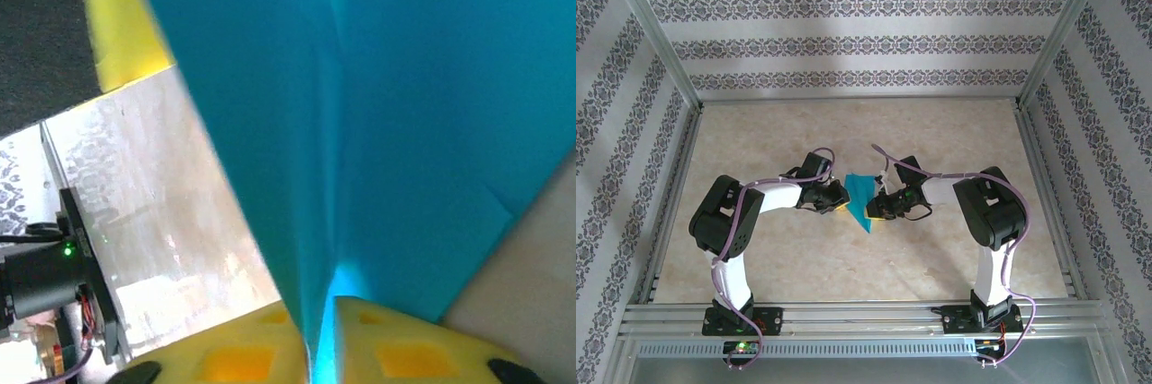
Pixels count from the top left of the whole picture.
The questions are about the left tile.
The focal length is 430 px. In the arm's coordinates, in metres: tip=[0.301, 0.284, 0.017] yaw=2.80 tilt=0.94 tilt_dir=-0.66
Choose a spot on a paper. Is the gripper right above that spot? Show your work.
Paper: at (449, 51)
Where the gripper would land: (331, 317)
Gap right in the image ≈ 0.024 m
Gap up in the image ≈ 0.055 m
Image right, in the arm's axes = (cos(yaw), sin(yaw)) = (cos(2.80), sin(2.80)) = (-0.942, 0.335)
Image up, in the arm's axes = (-sin(yaw), cos(yaw)) = (-0.335, -0.942)
Move = gap right × image right + gap up × image up = 0.024 × (-0.942, 0.335) + 0.055 × (-0.335, -0.942) = (-0.041, -0.044) m
Target = tip + move = (0.301, 0.284) + (-0.041, -0.044) = (0.260, 0.240) m
Length of the move = √((-0.041)² + (-0.044)²) = 0.060 m
Lined up (within 0.02 m)? 0.060 ≥ 0.02, so no
